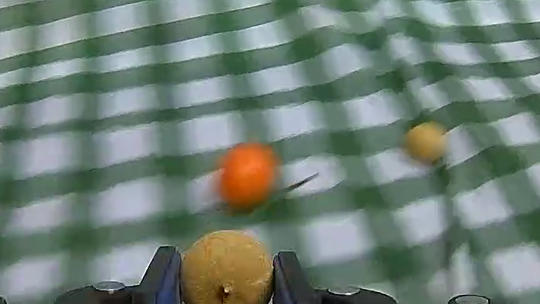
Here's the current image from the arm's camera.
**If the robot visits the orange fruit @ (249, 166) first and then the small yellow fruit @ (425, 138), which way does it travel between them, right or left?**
Right

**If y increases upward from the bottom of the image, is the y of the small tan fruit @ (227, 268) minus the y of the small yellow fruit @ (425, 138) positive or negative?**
Negative

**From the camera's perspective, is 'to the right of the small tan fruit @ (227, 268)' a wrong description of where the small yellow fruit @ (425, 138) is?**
No

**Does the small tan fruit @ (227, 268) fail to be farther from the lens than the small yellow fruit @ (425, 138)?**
Yes

